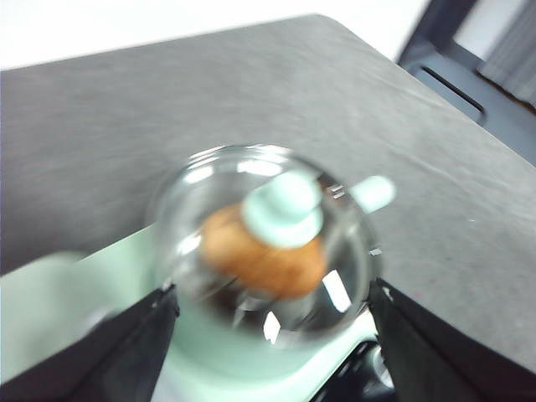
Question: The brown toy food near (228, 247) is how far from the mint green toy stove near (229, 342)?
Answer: around 6.2 cm

